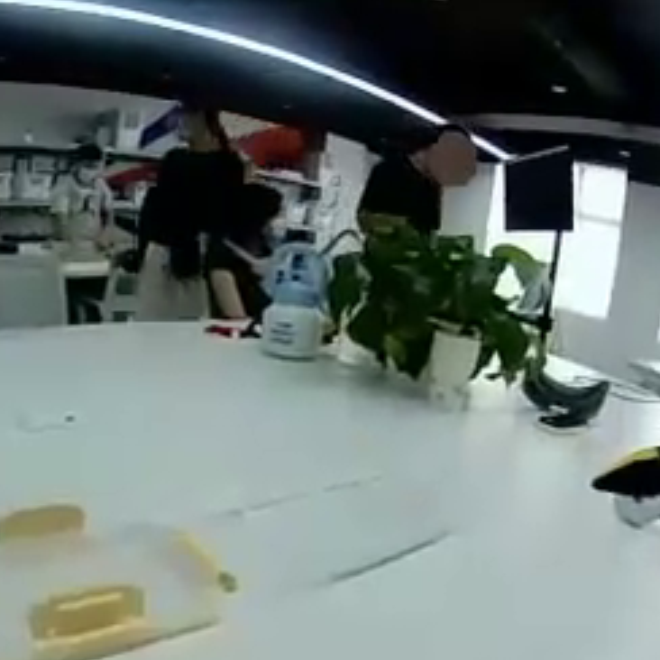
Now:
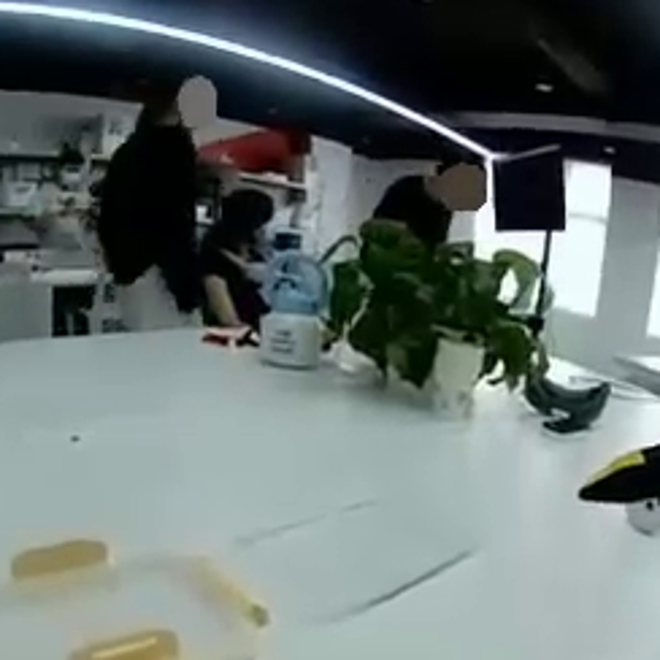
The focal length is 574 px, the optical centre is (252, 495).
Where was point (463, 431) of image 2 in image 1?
[460, 422]
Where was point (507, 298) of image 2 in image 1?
[507, 294]
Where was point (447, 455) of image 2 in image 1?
[441, 444]
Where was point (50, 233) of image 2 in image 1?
[64, 226]
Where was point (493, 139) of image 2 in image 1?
[508, 140]
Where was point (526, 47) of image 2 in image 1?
[540, 48]
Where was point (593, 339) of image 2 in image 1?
[604, 342]
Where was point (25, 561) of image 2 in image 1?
[7, 524]
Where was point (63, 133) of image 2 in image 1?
[79, 127]
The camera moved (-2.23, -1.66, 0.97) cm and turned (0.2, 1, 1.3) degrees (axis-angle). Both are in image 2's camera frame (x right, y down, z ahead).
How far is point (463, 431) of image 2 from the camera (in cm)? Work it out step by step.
In image 1: (460, 422)
Lens distortion: too large to triangulate
Estimated depth ~ 76.7 cm
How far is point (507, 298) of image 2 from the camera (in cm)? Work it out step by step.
In image 1: (507, 294)
Lens distortion: too large to triangulate
Estimated depth ~ 83.8 cm
